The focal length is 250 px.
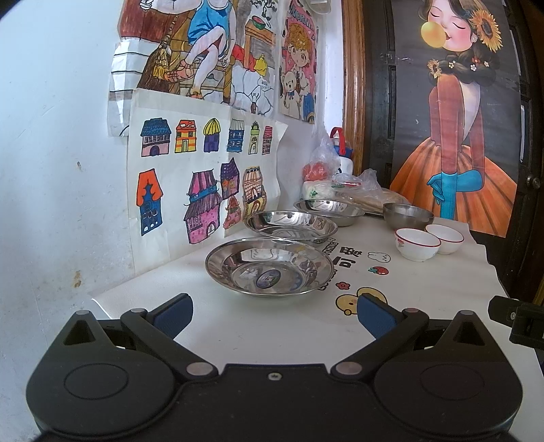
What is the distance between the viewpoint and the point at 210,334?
22.1 cm

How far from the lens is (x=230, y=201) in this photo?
0.442m

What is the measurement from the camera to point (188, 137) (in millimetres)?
328

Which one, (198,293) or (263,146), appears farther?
(263,146)

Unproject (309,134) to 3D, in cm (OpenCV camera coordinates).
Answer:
(10.6, -30.4, 72.5)

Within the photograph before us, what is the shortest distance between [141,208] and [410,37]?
3.859 ft

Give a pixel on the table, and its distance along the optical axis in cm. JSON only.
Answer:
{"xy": [258, 326], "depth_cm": 23.7}

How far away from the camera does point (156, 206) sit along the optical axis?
1.016 ft

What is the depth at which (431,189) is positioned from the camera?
0.901 metres

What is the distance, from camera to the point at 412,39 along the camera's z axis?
28.20 inches

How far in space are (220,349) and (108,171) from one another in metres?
0.223

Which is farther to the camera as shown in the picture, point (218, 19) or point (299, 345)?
point (218, 19)

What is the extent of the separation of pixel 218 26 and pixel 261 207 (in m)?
0.375

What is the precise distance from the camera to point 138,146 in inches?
10.23

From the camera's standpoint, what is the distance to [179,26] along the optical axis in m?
0.242

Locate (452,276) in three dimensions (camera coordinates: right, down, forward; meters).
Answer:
(0.288, 0.068, 0.335)

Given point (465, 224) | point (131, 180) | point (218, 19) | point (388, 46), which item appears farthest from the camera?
point (388, 46)

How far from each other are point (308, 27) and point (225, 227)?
0.648 metres
